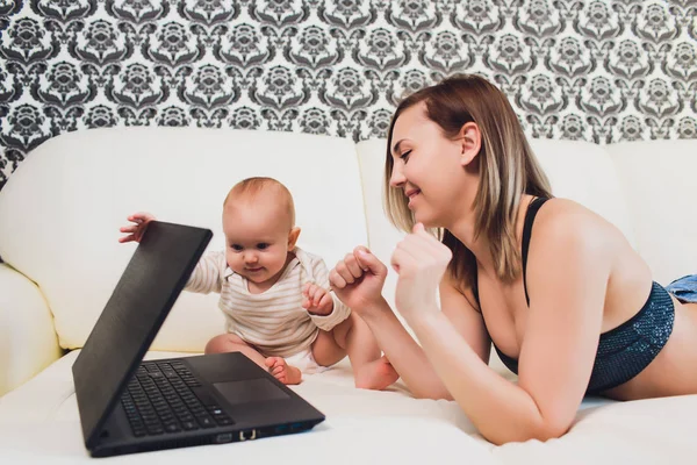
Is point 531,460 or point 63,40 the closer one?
point 531,460

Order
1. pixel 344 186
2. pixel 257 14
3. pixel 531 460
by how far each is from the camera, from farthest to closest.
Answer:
pixel 257 14, pixel 344 186, pixel 531 460

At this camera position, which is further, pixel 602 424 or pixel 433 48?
pixel 433 48

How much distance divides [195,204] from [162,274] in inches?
30.0

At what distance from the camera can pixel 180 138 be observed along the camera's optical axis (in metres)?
1.65

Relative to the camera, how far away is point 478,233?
112 cm

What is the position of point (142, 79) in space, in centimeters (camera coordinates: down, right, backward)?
(-48, -65, -194)

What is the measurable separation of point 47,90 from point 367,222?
42.6 inches

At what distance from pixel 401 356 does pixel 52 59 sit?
4.80 ft

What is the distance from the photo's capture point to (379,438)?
2.69 feet

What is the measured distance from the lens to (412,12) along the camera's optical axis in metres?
2.11

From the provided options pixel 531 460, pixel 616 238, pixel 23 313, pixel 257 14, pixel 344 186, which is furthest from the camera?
pixel 257 14

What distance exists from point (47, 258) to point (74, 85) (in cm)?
68

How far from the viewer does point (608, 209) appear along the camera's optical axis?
179 cm

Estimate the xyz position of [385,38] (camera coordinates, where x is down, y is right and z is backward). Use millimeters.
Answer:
(-655, 124, -2084)

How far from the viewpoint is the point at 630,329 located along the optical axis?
3.43 ft

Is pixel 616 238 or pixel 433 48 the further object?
pixel 433 48

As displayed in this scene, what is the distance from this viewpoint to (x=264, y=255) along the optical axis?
4.48 feet

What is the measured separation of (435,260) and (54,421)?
626 millimetres

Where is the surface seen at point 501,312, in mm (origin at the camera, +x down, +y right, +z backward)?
(153, 293, -1182)

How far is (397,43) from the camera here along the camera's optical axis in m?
2.09

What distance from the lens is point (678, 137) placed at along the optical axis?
2283 millimetres

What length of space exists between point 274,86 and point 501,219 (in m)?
1.15
